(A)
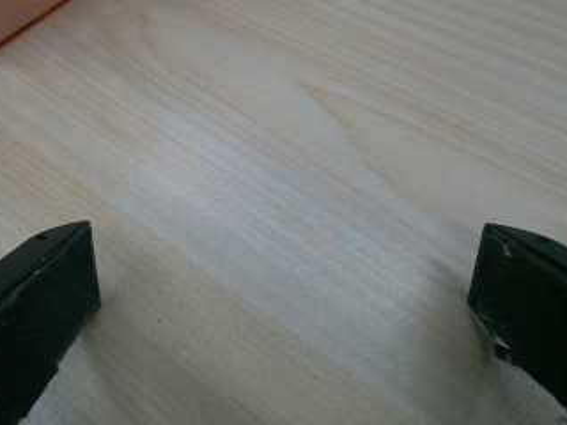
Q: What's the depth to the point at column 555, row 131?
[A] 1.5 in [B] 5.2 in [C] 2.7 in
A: [B] 5.2 in
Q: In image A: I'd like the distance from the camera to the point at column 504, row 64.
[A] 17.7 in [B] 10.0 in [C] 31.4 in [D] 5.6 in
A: [D] 5.6 in
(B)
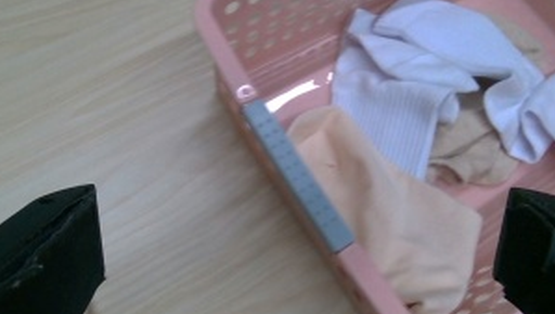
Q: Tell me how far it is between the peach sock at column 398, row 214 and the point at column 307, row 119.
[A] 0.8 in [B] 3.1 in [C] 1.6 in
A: [B] 3.1 in
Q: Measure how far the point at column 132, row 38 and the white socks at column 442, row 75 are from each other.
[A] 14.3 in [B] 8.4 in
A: [B] 8.4 in
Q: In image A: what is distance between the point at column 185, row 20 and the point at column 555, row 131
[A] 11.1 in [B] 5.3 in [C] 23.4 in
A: [B] 5.3 in
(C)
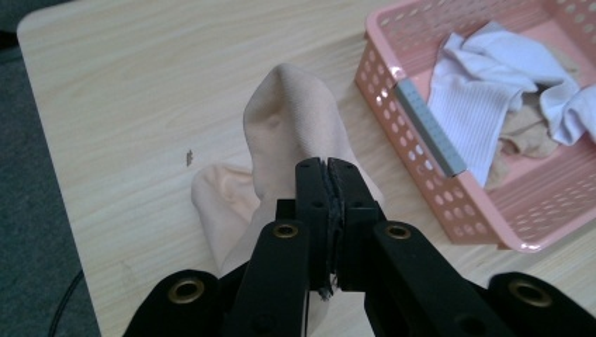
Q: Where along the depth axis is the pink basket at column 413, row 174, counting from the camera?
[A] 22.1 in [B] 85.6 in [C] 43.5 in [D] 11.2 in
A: [D] 11.2 in
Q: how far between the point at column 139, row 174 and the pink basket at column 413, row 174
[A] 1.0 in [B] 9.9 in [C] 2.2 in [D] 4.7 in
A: [B] 9.9 in
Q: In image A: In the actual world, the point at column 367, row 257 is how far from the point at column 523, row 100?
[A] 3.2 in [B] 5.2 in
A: [A] 3.2 in
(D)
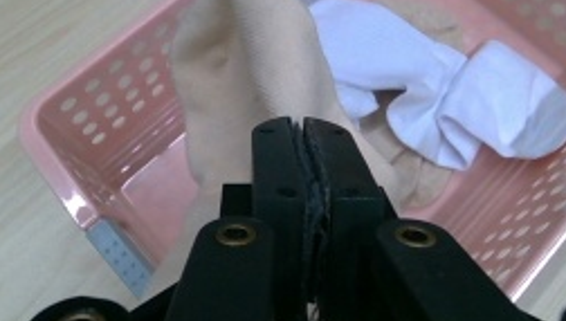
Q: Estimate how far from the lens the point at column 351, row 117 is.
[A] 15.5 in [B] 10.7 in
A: [B] 10.7 in
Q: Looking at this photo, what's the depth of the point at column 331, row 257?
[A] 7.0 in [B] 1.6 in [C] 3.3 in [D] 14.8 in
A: [C] 3.3 in
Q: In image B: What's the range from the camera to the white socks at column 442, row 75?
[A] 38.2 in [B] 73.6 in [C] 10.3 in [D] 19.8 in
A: [C] 10.3 in
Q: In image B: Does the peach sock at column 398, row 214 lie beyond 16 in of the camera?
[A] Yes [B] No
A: [B] No
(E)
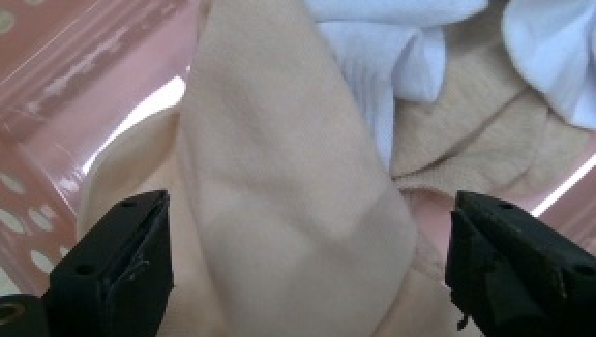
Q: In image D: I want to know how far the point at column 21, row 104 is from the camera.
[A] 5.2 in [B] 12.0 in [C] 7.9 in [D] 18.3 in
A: [B] 12.0 in
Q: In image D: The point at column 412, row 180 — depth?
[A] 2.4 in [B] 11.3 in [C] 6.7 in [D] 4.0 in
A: [B] 11.3 in
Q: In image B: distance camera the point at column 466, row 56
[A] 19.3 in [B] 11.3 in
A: [B] 11.3 in
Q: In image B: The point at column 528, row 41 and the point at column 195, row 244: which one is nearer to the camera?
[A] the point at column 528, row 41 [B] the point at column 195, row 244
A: [B] the point at column 195, row 244
